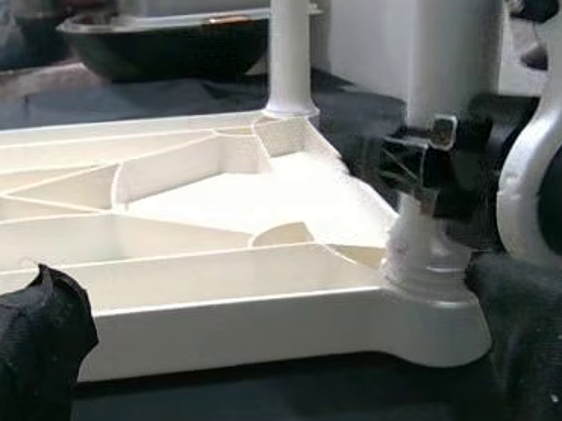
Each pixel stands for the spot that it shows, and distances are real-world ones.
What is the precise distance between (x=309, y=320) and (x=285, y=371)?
0.025 metres

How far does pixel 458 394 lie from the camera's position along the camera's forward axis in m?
0.243

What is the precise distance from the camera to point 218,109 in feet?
2.271

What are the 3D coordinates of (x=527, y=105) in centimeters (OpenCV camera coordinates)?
(8.4, -3.6, 21.9)

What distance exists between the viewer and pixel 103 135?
1.618 ft

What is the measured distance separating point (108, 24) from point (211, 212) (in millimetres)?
572

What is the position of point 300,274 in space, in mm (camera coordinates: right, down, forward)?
(7, 26, 254)

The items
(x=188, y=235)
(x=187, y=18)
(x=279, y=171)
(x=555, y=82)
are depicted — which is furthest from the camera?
(x=187, y=18)

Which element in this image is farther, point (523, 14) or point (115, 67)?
point (115, 67)

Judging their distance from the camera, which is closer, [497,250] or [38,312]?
[38,312]

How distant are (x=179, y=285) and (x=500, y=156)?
0.130 metres

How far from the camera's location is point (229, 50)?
829 mm

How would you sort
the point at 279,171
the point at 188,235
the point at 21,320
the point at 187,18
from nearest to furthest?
the point at 21,320
the point at 188,235
the point at 279,171
the point at 187,18

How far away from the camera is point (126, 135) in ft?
1.609

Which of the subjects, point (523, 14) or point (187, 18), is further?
point (187, 18)

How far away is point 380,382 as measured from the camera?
0.252 metres

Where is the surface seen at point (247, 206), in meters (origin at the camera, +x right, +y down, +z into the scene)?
(-0.023, -0.002, 0.415)

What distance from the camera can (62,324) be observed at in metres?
0.088

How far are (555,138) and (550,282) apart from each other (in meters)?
0.127

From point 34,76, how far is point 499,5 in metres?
0.976

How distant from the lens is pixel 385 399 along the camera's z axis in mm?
242

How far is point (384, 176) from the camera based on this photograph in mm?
257

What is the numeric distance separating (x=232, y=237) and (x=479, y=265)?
19.5cm
